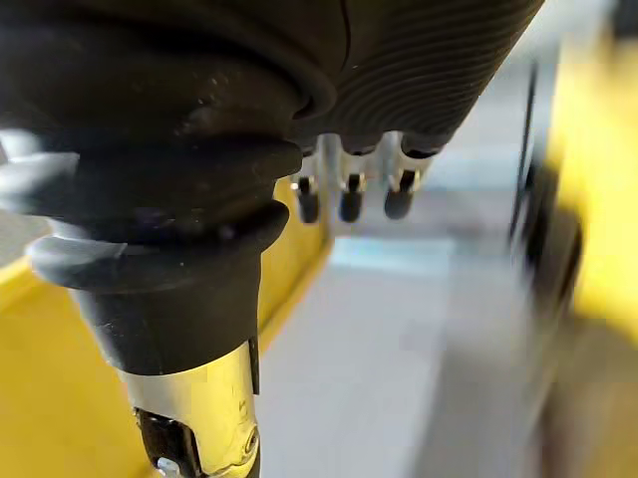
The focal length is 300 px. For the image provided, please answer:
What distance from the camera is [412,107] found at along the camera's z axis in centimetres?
7.9

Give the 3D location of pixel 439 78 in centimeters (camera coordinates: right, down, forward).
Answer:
(2.9, -4.1, 7.0)

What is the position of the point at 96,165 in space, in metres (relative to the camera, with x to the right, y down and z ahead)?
(-0.034, -0.014, 0.047)

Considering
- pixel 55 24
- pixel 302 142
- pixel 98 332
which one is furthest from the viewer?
pixel 302 142

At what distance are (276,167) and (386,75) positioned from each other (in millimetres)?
32

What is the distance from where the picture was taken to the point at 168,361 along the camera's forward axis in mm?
67

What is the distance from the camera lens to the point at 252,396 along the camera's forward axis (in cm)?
8.6

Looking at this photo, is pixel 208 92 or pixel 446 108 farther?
pixel 446 108

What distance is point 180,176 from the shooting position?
49mm

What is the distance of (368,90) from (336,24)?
0.075ft

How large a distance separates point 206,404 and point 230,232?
45mm

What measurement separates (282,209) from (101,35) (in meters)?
0.045

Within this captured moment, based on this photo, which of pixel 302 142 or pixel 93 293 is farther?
pixel 302 142

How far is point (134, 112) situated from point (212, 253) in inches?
1.03

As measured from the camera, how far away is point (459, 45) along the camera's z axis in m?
0.061

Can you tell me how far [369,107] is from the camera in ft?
0.257

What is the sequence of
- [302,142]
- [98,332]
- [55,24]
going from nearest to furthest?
1. [55,24]
2. [98,332]
3. [302,142]

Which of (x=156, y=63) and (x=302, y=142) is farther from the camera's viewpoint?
(x=302, y=142)

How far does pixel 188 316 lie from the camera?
64 mm

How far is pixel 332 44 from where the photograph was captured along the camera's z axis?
5.4 centimetres

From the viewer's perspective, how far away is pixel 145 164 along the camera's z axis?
4.8 cm

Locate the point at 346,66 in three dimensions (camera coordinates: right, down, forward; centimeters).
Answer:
(0.7, -3.8, 6.2)

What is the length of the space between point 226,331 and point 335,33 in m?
0.065
